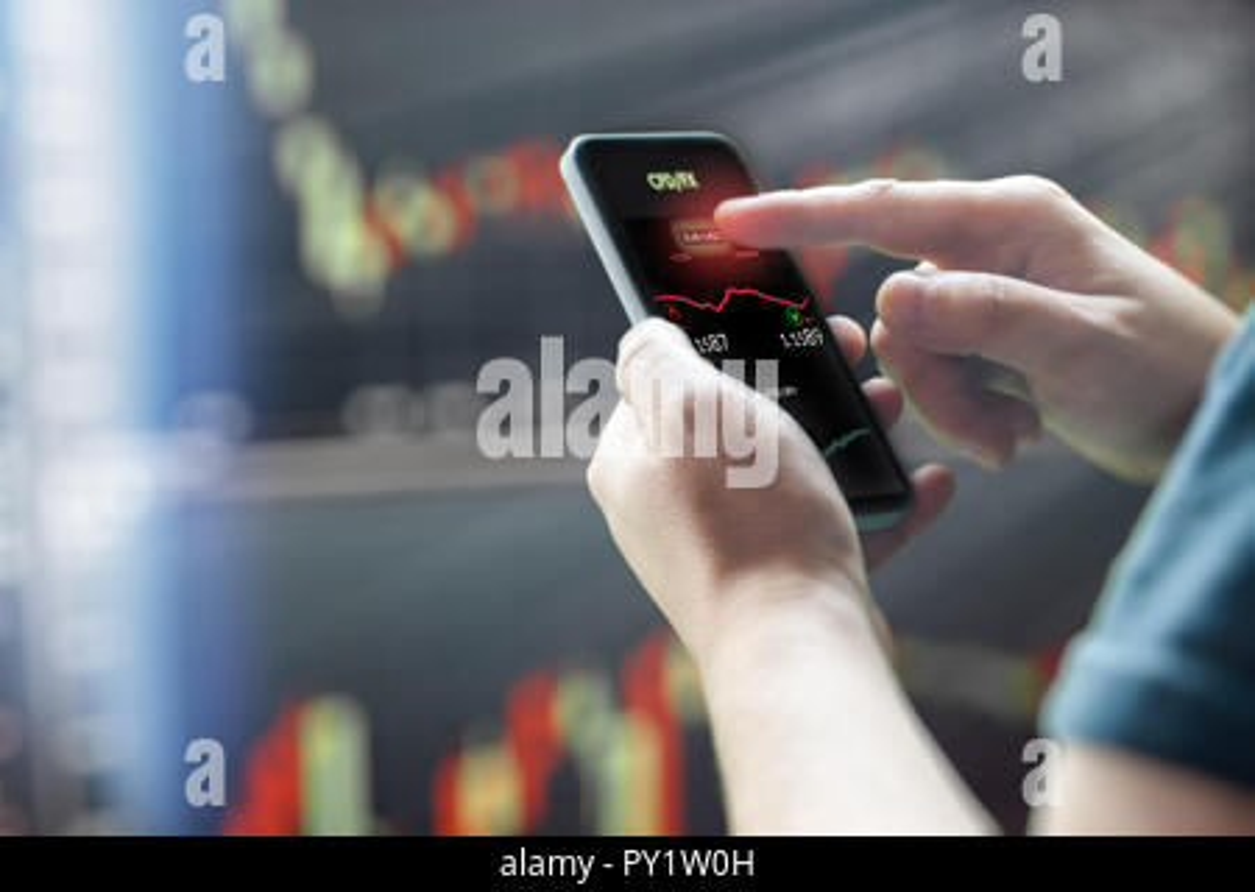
What is the length of the smartphone at pixel <729, 294> at its widest or tallest, whichever is longer?
Answer: I'd say 5.5 inches.
